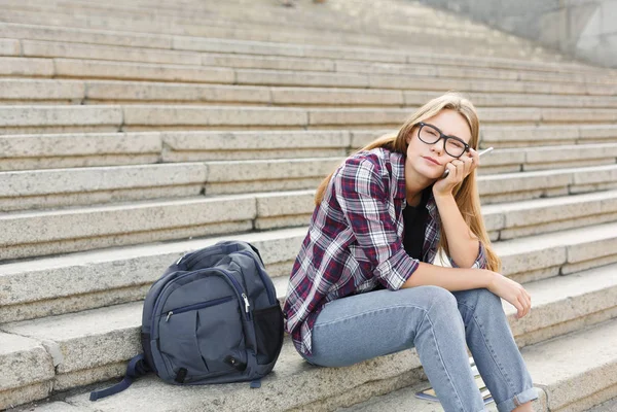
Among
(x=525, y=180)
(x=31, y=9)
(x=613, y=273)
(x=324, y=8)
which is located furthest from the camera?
(x=324, y=8)

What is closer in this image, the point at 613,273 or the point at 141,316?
the point at 141,316

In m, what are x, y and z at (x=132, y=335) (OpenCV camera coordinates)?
(-0.60, 0.44, 2.49)

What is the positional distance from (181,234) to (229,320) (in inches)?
45.9

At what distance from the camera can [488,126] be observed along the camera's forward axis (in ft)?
18.8

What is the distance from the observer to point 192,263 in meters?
2.53

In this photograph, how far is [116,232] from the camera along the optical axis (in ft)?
10.4

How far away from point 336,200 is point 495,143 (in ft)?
11.2

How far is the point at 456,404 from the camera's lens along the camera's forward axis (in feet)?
7.02

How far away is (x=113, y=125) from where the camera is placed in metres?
4.04

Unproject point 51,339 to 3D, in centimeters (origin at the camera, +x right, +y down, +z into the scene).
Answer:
(-84, 44, 240)

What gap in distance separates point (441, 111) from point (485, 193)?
7.40 ft

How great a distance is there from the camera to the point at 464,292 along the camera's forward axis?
8.11ft

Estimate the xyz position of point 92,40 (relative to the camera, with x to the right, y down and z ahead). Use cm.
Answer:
(-152, -116, 512)

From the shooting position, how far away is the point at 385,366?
2.75 meters

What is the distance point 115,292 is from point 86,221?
1.30 feet

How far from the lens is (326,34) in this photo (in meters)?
7.72

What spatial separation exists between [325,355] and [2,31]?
11.6ft

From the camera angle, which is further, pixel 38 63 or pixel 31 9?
pixel 31 9

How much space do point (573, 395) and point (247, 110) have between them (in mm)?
2568

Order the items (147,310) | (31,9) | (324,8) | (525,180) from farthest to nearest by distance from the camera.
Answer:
1. (324,8)
2. (31,9)
3. (525,180)
4. (147,310)

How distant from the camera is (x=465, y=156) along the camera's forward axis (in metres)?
2.41

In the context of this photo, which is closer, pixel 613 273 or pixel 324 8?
pixel 613 273
